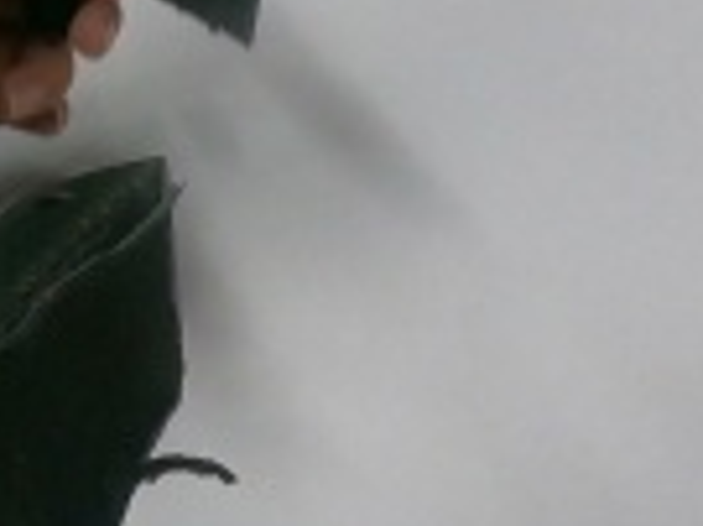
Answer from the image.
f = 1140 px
Input: How far is point <7, 518> from where the picture was taken? A rough figure will do.
Output: Roughly 72 mm from the viewpoint.
Input: Depth estimate for point <658, 294>, please. A rough figure will do.
Output: 324 mm or so.
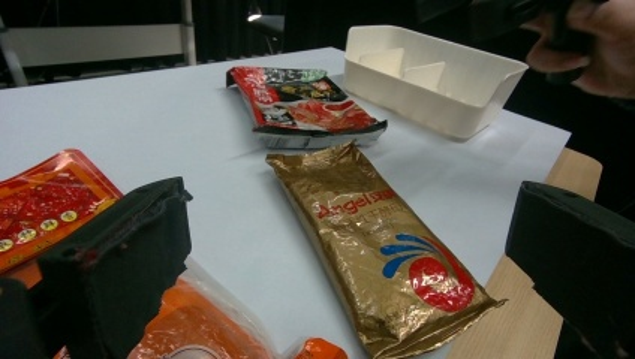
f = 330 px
Input: How far is point <202, 216> from where the picture was taken? A rough figure will do.
Output: Roughly 249 mm from the viewpoint.
Input: Depth estimate for point <385, 308>, please. A rough figure will do.
Output: 183 mm or so.
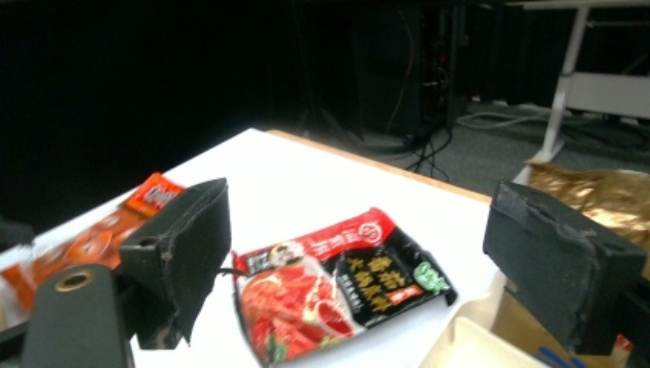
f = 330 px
Input: How far is point <59, 166> from where the picture was taken? A rough figure will do.
Output: Roughly 1057 mm from the viewpoint.
Input: Depth estimate for point <410, 34>, please. A rough figure will do.
Output: 1400 mm or so.
